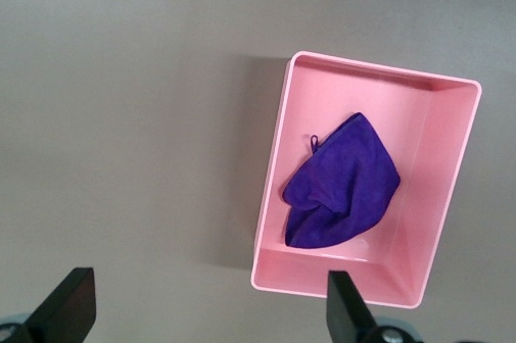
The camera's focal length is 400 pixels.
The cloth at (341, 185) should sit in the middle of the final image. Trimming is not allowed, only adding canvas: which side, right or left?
right
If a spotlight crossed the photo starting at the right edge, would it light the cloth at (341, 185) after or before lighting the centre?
before
